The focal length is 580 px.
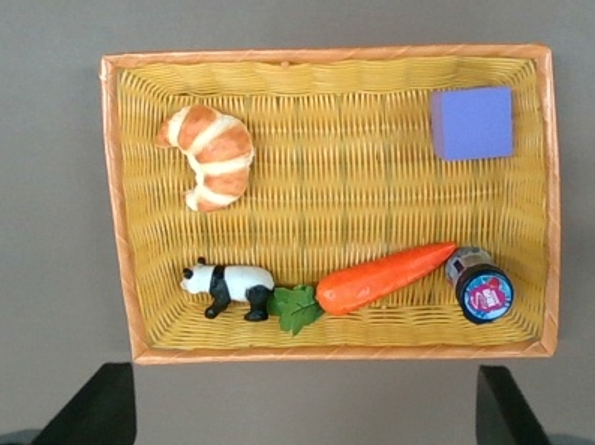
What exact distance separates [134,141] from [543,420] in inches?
19.87

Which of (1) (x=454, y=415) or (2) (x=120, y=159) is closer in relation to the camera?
(2) (x=120, y=159)

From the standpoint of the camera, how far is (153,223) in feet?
1.88

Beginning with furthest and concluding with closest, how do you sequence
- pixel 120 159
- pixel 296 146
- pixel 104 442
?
1. pixel 296 146
2. pixel 120 159
3. pixel 104 442

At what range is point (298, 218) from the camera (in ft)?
1.91

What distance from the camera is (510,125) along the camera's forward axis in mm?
489

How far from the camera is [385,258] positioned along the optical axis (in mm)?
569

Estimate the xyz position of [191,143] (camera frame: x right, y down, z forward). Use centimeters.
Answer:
(-9.6, -7.3, 53.4)

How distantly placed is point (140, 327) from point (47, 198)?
16.8 centimetres

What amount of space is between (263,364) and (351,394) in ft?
0.32

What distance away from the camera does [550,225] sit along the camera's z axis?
0.50 m

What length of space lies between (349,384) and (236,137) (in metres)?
0.28

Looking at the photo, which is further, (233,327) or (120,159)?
(233,327)

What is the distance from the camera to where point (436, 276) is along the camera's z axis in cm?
57.7

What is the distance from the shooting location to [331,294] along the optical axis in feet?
1.83

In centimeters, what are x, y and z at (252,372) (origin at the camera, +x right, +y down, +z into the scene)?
(-4.6, 15.6, 62.4)

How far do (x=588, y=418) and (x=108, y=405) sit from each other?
0.61 m

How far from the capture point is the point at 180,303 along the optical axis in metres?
0.60

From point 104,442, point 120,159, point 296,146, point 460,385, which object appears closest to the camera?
point 104,442

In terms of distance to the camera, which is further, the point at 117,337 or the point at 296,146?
the point at 117,337

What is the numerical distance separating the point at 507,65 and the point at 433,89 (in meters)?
0.07

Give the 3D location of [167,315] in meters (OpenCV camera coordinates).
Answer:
(-0.126, 0.090, 0.586)

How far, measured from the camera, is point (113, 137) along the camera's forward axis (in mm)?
523
